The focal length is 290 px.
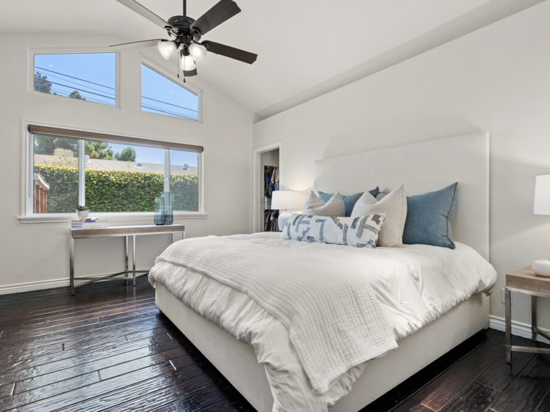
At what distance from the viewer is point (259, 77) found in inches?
165

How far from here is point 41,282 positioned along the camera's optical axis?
340 centimetres

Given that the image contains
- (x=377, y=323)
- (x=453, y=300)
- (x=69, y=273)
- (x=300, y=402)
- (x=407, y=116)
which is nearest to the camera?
(x=300, y=402)

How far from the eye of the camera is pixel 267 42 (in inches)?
136

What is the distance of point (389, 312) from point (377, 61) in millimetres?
2839

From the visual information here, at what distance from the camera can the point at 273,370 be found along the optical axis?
1.06 meters

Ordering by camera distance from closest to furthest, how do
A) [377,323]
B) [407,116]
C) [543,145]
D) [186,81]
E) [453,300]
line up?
[377,323]
[453,300]
[543,145]
[407,116]
[186,81]

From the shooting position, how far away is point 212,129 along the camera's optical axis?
478cm

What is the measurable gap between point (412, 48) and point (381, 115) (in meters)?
0.67

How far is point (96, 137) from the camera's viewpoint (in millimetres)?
3766

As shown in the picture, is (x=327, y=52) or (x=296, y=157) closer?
(x=327, y=52)

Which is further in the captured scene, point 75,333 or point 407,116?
point 407,116

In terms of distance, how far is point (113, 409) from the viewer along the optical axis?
136cm

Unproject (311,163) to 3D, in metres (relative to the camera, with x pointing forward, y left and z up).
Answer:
(4.03, -0.50, 0.59)

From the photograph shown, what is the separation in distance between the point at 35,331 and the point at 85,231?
1.30 metres

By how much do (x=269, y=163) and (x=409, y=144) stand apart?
3.19 metres

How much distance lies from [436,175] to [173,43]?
246 centimetres

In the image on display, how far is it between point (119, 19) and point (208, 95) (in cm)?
156

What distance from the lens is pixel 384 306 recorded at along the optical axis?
1.39 meters

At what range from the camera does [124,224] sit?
3.95m

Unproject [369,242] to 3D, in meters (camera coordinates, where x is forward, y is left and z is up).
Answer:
(2.05, -0.66, -0.25)

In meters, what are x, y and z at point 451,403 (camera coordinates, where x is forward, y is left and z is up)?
(1.42, -0.86, -0.96)

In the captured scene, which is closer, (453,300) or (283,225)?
(453,300)
